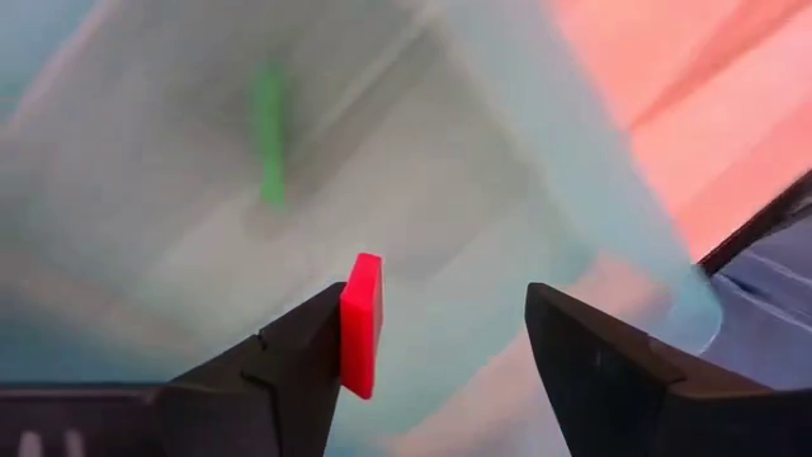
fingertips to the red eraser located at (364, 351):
3.0 cm
